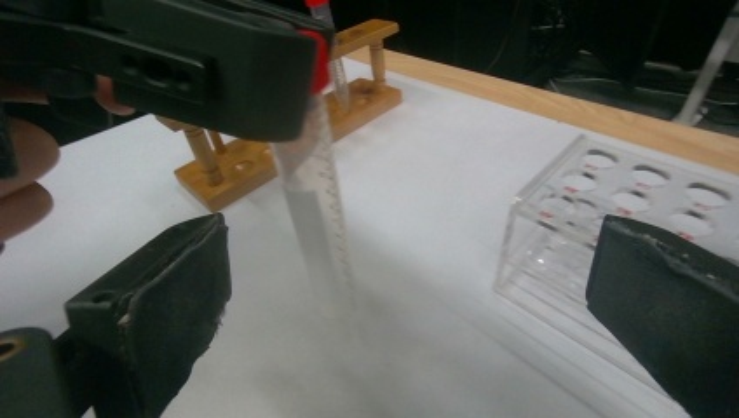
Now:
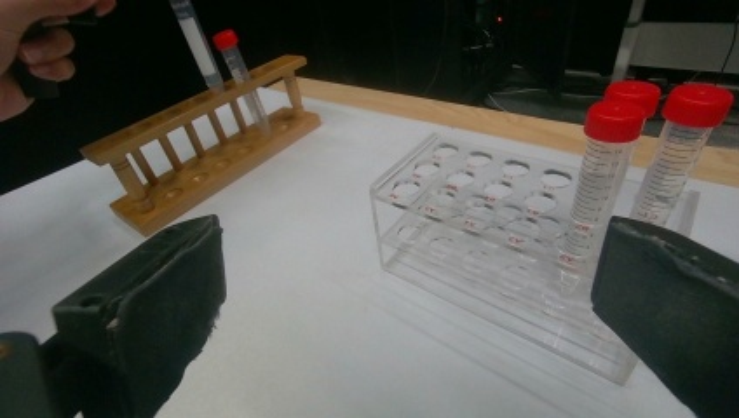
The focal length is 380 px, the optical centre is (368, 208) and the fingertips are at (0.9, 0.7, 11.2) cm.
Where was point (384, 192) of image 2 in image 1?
[530, 207]
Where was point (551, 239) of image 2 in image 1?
out of view
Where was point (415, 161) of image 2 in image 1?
[562, 169]
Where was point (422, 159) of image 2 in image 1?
[570, 167]
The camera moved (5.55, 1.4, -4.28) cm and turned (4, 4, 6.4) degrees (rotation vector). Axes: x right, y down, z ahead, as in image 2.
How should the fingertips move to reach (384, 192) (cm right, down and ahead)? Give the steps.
Same point in image 1: (530, 207)
Lens distortion: small
With the camera's turn undone = (530, 207) rotated by (-4, -4, -6.4) degrees = (500, 217)
Parallax in x = 500 − 384 = 116 px
Pixels from centre = 500 − 368 = 132 px
Depth = (focal length × move right − pixels from centre × move ahead) ÷ parallax = (380 × 5.55 − 132 × (-4.28)) ÷ 116 = (2109 − (-564.96)) ÷ 116 = 2673.96 ÷ 116 = 23.1 cm
Right of the camera = (x − centre x) × depth ÷ focal length = (384 − 368) × 23.1 ÷ 380 = 1.0 cm
Down from the camera = (y − centre y) × depth ÷ focal length = (192 − 208) × 23.1 ÷ 380 = -1.0 cm
From the fingertips = (right, down, depth) − fingertips = (1.0, -1.0, 23.1) − (0.9, 0.7, 11.2) = (0.1, -1.7, 11.9) cm
If I closed now, would that point be between the fingertips? no
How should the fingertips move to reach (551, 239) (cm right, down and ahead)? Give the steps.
Same point in image 1: out of view, so can't triangulate
Depth ≈ 18.5 cm
Right of the camera = (x − centre x) × depth ÷ focal length = (551 − 368) × 18.5 ÷ 380 = 8.9 cm
Down from the camera = (y − centre y) × depth ÷ focal length = (239 − 208) × 18.5 ÷ 380 = 1.5 cm
From the fingertips = (right, down, depth) − fingertips = (8.9, 1.5, 18.5) − (0.9, 0.7, 11.2) = (8.0, 0.8, 7.3) cm
If I closed now, would that point be between the fingertips? no
